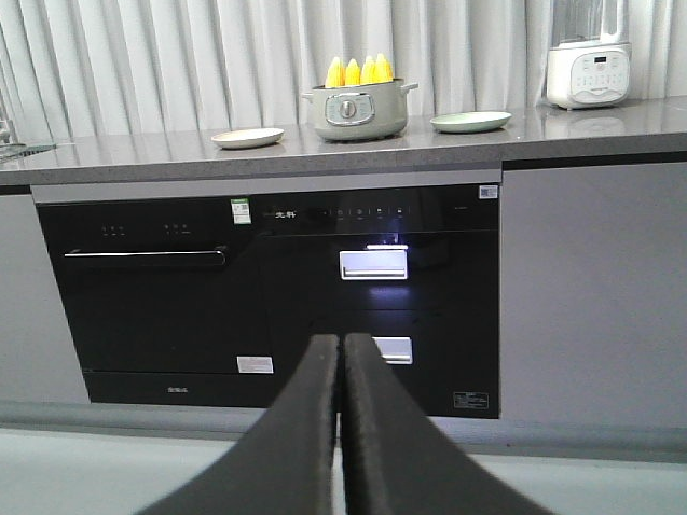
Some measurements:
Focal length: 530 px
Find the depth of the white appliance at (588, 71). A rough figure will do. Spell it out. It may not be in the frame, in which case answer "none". Five feet.
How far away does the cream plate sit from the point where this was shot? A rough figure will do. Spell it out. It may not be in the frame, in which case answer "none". Five feet.
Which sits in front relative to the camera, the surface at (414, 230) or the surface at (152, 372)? The surface at (414, 230).
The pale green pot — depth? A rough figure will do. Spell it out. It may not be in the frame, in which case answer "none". Four feet.
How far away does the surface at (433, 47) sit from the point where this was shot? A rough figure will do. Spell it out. Five feet.
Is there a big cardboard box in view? No.
